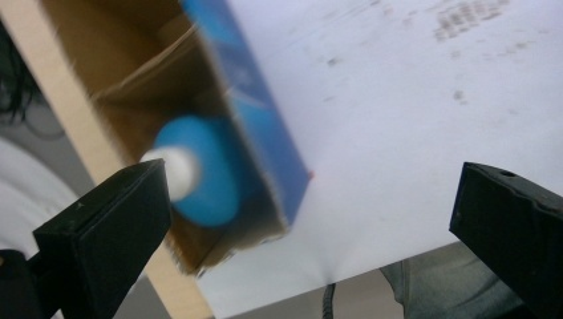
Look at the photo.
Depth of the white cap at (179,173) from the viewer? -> 17.5cm
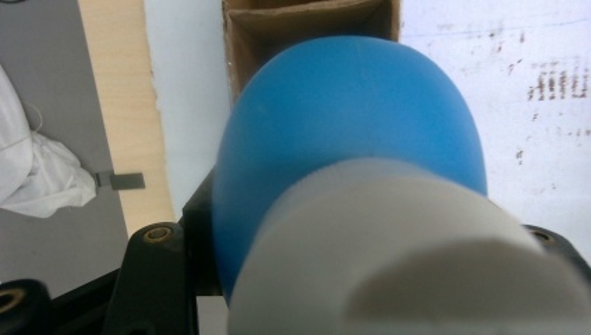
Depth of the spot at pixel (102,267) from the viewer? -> 118.1cm
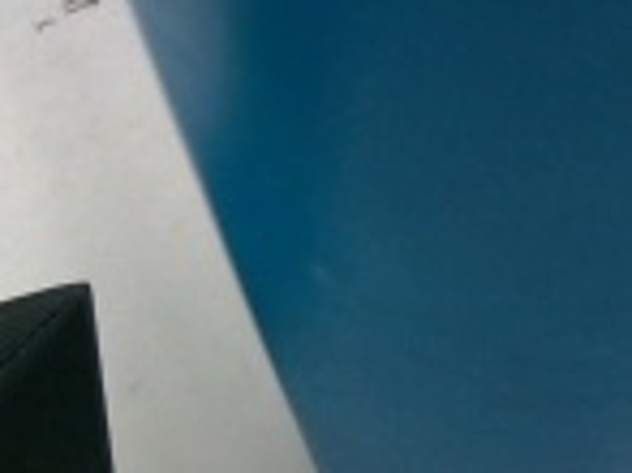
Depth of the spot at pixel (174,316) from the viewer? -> 18.5cm
